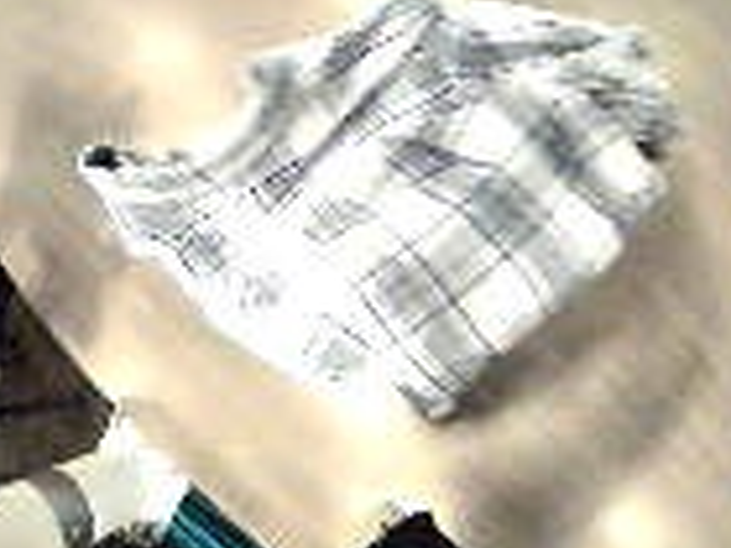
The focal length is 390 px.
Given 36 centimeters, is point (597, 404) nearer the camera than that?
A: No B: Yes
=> B
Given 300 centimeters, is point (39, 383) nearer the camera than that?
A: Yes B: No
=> A
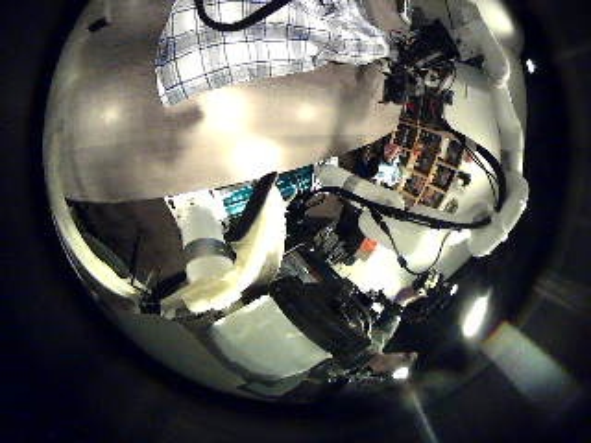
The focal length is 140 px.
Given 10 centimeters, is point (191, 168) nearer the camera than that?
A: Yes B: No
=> B
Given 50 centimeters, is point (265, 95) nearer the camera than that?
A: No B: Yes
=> B
